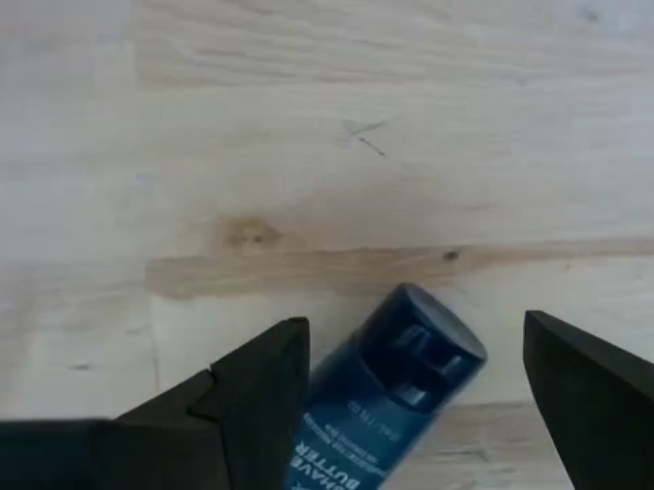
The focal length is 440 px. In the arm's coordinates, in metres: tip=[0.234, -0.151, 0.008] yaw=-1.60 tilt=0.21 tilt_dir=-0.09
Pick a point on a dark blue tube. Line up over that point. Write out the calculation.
Dark blue tube: pixel (383, 381)
Spot straight below the gripper: (413, 326)
Offset right in the picture ≈ -0.008 m
Offset up in the picture ≈ -0.011 m
Picture right, in the arm's axes = (cos(yaw), sin(yaw)) = (cos(-1.60), sin(-1.60)) = (-0.029, -1.000)
Picture up, in the arm's axes = (-sin(yaw), cos(yaw)) = (1.000, -0.029)
Move = offset right × picture right + offset up × picture up = -0.008 × (-0.029, -1.000) + (-0.011) × (1.000, -0.029) = (-0.011, 0.008) m
Goal = tip + move = (0.234, -0.151) + (-0.011, 0.008) = (0.223, -0.143) m
Distance to move = √((-0.011)² + 0.008²) = 0.014 m
Already lined up (within 0.02 m)? 0.014 < 0.02, so yes
